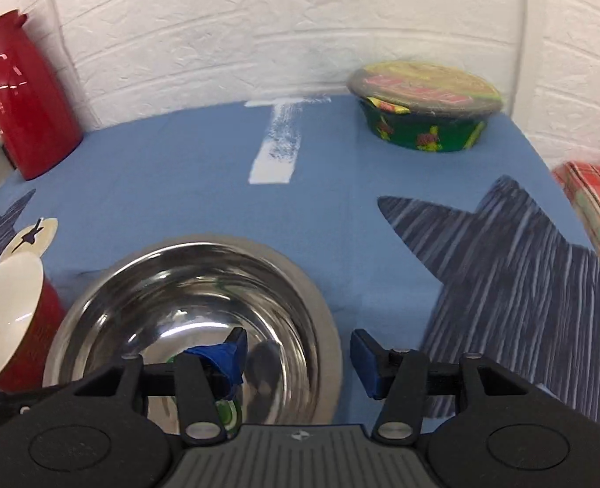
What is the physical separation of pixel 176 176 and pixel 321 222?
0.165 m

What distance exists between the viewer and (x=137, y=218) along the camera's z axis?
0.267 m

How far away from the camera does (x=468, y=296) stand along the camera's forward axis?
0.573 ft

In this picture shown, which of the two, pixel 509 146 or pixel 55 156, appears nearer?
pixel 509 146

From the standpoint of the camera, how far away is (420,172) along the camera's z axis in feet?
0.861

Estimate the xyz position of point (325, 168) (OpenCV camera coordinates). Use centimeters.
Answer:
(2.2, -6.6, 28.1)

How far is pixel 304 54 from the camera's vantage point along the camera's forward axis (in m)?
0.370

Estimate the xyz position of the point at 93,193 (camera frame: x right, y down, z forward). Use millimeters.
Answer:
(-235, -60, 317)

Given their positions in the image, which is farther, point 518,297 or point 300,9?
point 300,9

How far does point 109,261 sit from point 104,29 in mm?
381

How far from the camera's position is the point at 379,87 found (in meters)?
0.284

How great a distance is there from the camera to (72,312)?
0.471ft

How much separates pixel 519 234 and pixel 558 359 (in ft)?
0.325

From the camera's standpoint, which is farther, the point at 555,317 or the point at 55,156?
the point at 55,156

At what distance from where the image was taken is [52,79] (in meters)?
0.369

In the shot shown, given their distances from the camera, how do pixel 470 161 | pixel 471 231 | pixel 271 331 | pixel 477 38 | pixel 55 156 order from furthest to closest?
pixel 55 156, pixel 477 38, pixel 470 161, pixel 471 231, pixel 271 331

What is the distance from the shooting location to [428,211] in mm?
228

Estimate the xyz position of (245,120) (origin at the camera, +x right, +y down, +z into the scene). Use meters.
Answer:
(-0.066, -0.150, 0.375)

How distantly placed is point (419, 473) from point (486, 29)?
45.1 centimetres

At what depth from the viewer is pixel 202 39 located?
36.5 centimetres

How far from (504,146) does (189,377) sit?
0.347 meters

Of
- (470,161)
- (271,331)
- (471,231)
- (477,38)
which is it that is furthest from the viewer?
(477,38)

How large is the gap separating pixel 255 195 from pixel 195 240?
0.121 metres
